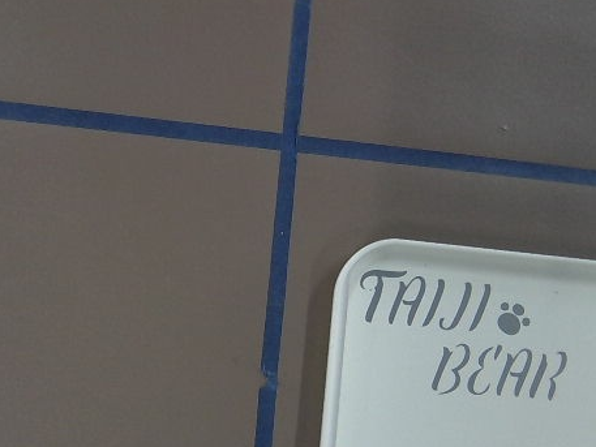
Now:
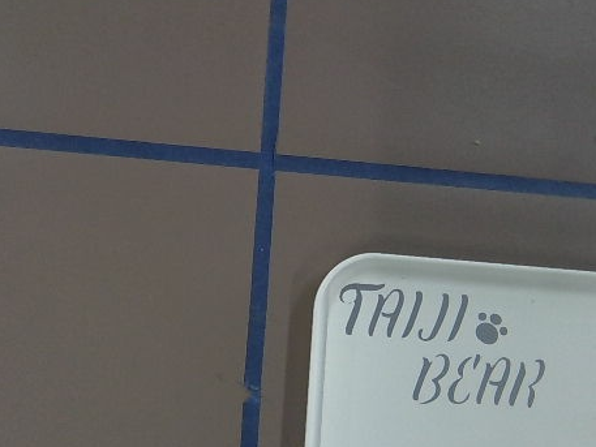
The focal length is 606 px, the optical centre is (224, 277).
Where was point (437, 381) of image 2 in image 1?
[457, 371]
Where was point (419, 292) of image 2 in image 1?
[441, 280]
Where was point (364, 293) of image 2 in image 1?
[385, 280]
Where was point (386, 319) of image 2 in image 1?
[407, 307]
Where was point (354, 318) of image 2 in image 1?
[374, 305]
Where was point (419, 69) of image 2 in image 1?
[446, 51]
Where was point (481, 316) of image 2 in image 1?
[504, 306]
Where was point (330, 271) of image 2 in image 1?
[351, 257]
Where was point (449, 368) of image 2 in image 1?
[469, 358]
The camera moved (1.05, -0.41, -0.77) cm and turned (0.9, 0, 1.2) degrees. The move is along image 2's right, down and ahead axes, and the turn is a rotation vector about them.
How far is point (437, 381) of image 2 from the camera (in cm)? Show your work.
Match in image 1: (457, 371)
Lens distortion: small
With the camera's turn undone = (457, 371) rotated by (-0.9, 0, -1.2) degrees = (460, 376)
Disparity in x = 460 - 437 = 23 px
Pixels from centre = 460 - 224 = 236 px
Depth = (focal length · move right - pixels from centre · move ahead) / disparity = (606 · 1.05 - 236 · (-0.77)) / 23 = (636.3 - (-181.72)) / 23 = 818.02 / 23 = 35.6 cm
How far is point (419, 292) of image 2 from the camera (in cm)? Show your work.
Match in image 1: (441, 280)
Lens distortion: small
With the camera's turn undone = (441, 280) rotated by (-0.9, 0, -1.2) degrees = (441, 285)
Disparity in x = 441 - 419 = 22 px
Pixels from centre = 441 - 224 = 217 px
Depth = (focal length · move right - pixels from centre · move ahead) / disparity = (606 · 1.05 - 217 · (-0.77)) / 22 = (636.3 - (-167.09)) / 22 = 803.39 / 22 = 36.5 cm
